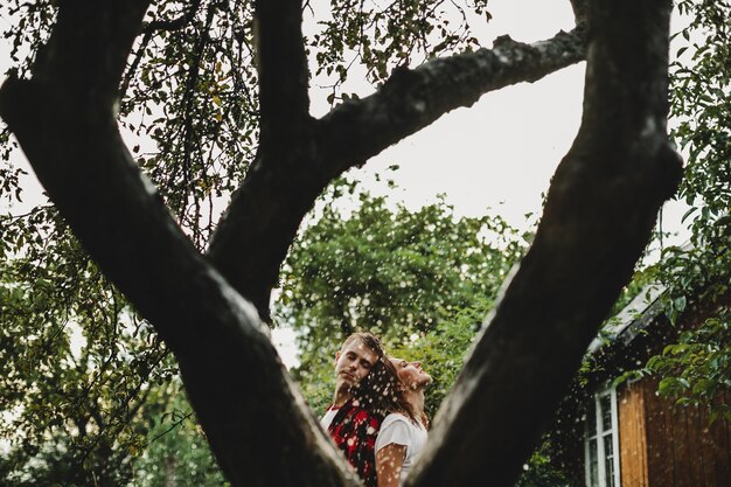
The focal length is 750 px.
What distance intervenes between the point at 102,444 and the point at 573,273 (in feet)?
16.9

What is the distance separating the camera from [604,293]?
220 cm

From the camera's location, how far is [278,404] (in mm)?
2195

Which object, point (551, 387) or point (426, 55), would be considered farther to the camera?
point (426, 55)

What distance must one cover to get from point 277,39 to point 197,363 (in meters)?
1.18

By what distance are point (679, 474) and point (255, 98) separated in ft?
33.0

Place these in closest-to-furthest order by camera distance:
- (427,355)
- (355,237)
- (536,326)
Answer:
(536,326) < (427,355) < (355,237)

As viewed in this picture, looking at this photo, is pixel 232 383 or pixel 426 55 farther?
pixel 426 55

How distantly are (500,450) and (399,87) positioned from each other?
1378 millimetres

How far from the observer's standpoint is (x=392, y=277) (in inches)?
1165

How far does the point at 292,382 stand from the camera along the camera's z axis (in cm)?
233

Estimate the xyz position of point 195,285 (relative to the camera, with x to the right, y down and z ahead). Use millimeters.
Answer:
(-495, 123, 2197)

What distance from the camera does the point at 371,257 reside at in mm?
29688

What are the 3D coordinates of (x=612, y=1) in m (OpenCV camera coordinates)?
(0.80, -0.79, 2.45)

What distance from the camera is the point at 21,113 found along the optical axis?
2215mm

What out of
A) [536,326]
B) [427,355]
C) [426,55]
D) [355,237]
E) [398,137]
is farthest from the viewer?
[355,237]

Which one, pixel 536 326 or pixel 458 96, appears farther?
pixel 458 96

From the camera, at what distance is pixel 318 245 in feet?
97.3

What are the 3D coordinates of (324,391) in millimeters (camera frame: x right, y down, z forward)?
(-1011, 3615, 18375)

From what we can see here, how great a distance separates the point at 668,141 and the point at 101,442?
194 inches

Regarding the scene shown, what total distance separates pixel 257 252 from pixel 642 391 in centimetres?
1275

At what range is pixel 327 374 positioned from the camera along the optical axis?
18922 mm

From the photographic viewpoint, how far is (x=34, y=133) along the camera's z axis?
86.9 inches
